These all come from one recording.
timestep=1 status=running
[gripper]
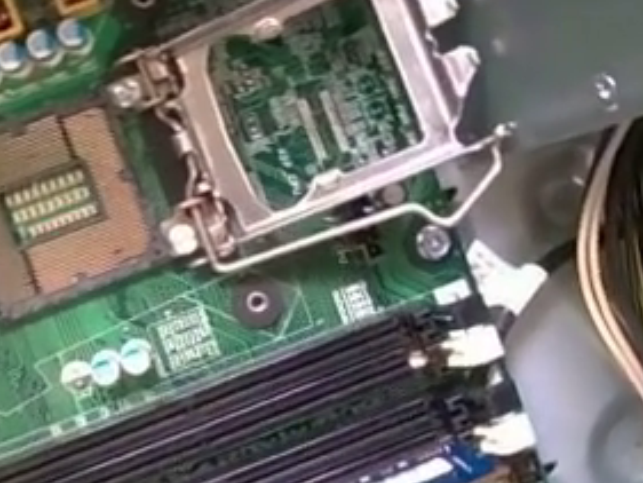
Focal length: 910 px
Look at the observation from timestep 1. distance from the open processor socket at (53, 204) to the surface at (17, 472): 6.1 centimetres
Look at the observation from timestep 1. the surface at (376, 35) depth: 21.5 centimetres
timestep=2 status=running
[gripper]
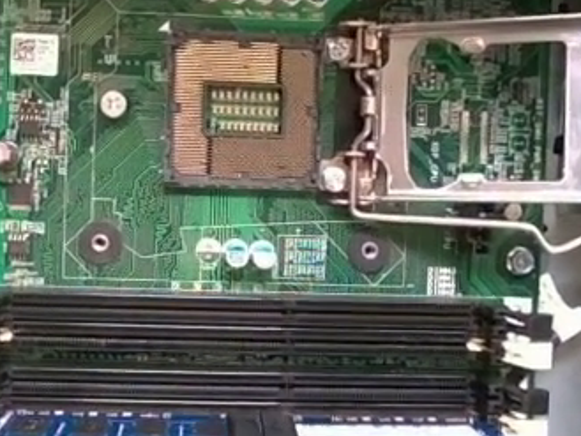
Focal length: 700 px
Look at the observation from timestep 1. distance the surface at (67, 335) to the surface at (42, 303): 1.0 centimetres
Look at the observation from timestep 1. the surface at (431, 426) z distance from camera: 20.9 centimetres
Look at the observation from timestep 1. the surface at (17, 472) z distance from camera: 19.2 centimetres
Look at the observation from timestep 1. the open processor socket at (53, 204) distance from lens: 20.0 centimetres
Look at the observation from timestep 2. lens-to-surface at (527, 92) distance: 20.4 centimetres
